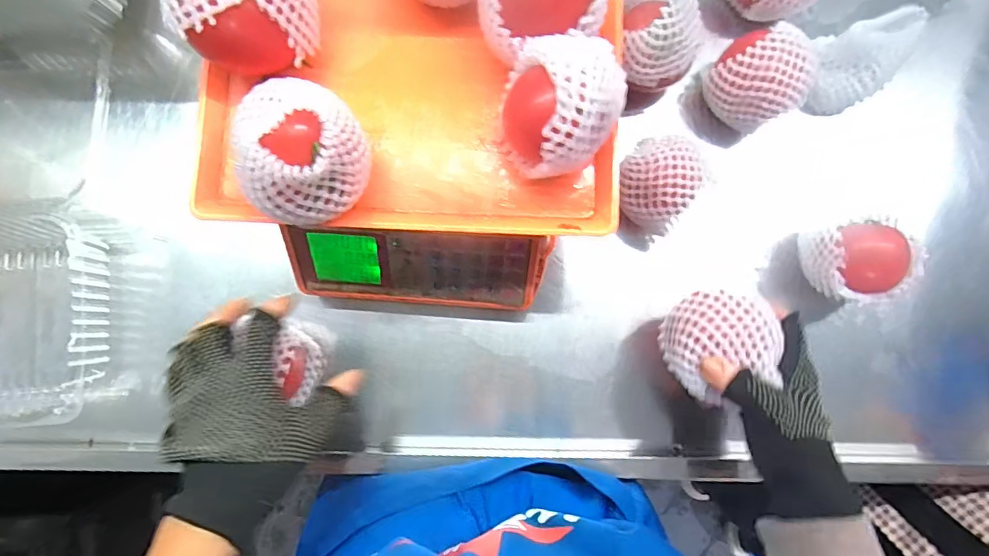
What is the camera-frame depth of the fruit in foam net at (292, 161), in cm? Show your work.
Edges: (300, 78), (300, 227)
Actual span across the line of sight ≈ 9.5 cm
Span in pixels = 227 - 78 = 149 px
Focal length ≈ 490 px
Depth = focal length × actual span / span in pixels = 490 × 9.5 / 149 = 31.2 cm
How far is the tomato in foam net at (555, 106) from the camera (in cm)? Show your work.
Edges: (562, 34), (562, 175)
Actual span across the line of sight ≈ 9.1 cm
Span in pixels = 175 - 34 = 141 px
Depth = focal length × actual span / span in pixels = 490 × 9.1 / 141 = 31.6 cm
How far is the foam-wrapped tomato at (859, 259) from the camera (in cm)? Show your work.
Edges: (798, 259), (922, 259)
Actual span across the line of sight ≈ 11.2 cm
Span in pixels = 922 - 798 = 124 px
Depth = focal length × actual span / span in pixels = 490 × 11.2 / 124 = 44.3 cm
